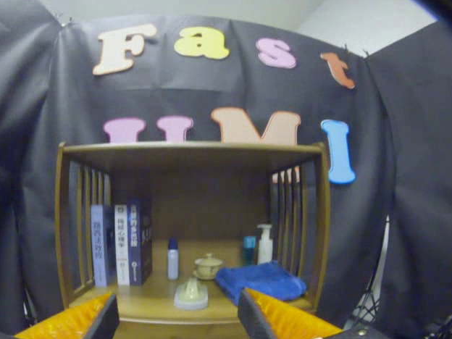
In camera coordinates, the blue cloth at [260, 281] has a depth of 469 mm.
In camera coordinates, the countertop at [144, 302] has a depth of 417 mm.
In camera coordinates, the spot at pixel [9, 159] has a depth of 531 mm.
In camera coordinates, the spot at pixel [44, 189] has a depth of 613 mm.
In camera coordinates, the spot at pixel [3, 132] has a depth of 482 mm.
In camera coordinates, the spot at pixel [315, 267] has a depth of 449 mm.
The distance from the camera to the spot at pixel [315, 92] is 954 mm.
The spot at pixel [168, 33] is at a depth of 898 mm.
